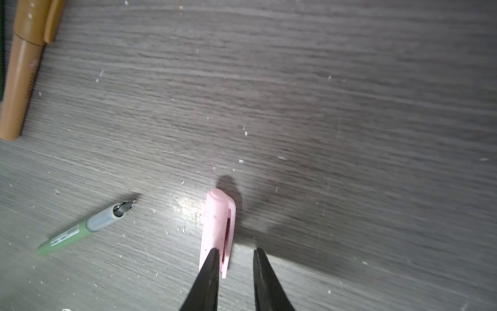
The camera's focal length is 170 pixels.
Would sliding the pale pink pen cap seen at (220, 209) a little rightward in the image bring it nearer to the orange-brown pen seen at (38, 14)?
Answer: no
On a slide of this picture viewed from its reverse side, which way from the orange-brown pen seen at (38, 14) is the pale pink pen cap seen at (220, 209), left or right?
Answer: left
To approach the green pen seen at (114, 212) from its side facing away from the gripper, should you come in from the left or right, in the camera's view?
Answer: left
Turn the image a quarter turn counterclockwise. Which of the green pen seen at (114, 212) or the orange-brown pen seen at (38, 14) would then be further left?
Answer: the orange-brown pen
